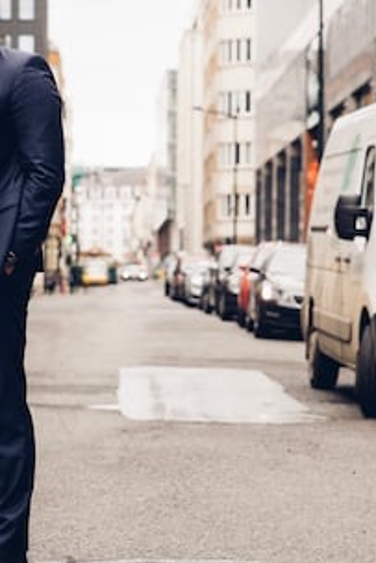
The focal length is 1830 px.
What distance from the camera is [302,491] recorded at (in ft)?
28.5

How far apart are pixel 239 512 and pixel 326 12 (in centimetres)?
5663

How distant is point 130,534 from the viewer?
23.5 ft

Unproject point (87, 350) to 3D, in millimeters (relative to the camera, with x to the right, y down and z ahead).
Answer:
(-1177, 818, 21519)

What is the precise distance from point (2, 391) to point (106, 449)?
4.39 m

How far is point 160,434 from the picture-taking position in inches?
450

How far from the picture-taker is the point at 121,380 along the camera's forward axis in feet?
53.3

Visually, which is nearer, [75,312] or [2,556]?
[2,556]

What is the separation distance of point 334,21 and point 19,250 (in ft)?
185

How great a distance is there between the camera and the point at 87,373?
17.3m

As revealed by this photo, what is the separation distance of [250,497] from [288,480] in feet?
2.50

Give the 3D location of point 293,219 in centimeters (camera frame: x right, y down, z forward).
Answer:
(442, -260, 7679)

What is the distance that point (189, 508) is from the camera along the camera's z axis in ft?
26.1

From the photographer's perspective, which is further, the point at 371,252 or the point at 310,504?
the point at 371,252

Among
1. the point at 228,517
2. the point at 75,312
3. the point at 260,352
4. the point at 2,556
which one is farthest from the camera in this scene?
the point at 75,312

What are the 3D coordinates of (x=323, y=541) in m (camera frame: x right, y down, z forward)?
(0.52, 1.01, 7.10)

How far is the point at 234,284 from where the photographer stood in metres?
36.5

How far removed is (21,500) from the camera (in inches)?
241

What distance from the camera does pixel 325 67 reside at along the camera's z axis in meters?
64.3

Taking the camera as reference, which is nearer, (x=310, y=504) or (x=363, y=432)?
(x=310, y=504)

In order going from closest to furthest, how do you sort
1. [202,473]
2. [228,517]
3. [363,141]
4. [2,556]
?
[2,556] < [228,517] < [202,473] < [363,141]

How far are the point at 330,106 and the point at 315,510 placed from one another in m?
54.7

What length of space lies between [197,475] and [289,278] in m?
18.5
